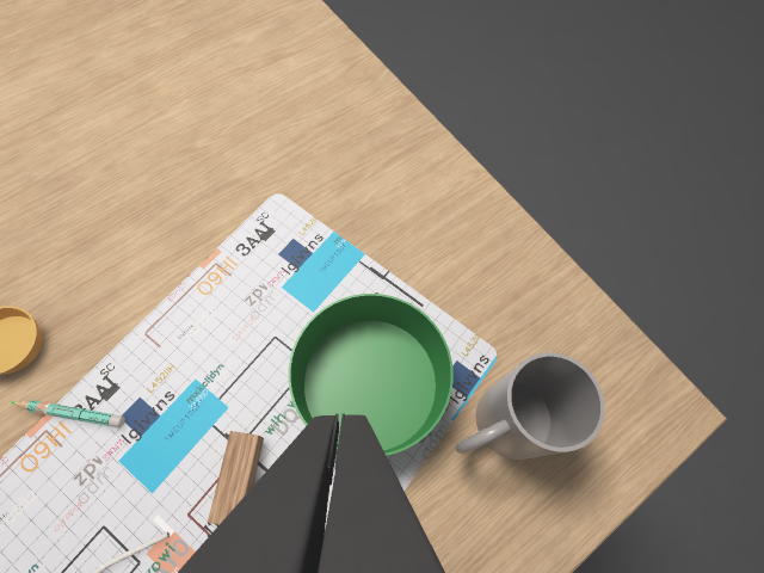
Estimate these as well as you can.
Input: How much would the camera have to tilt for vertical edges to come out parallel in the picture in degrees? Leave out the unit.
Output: 68
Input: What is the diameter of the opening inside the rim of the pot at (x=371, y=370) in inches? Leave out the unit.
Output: 5.2
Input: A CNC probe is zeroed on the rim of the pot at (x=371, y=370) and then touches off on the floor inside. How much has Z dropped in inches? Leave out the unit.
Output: 2.2
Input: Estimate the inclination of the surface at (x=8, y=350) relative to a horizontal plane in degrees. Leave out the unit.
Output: 0
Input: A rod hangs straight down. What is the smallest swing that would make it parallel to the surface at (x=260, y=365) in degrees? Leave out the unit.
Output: 90
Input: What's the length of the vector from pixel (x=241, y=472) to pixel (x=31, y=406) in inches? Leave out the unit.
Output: 7.9
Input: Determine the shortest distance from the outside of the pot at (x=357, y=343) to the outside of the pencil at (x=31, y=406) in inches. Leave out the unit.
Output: 6.2
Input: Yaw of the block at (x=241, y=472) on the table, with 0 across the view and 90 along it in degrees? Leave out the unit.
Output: 82
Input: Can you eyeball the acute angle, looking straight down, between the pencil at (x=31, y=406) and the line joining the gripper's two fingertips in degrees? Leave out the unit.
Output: 11
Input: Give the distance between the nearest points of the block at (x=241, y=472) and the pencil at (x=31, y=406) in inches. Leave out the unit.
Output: 4.0
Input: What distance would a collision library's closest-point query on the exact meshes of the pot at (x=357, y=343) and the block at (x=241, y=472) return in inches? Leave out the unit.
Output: 1.6
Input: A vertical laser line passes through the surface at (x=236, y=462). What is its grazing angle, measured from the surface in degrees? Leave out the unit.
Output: 90
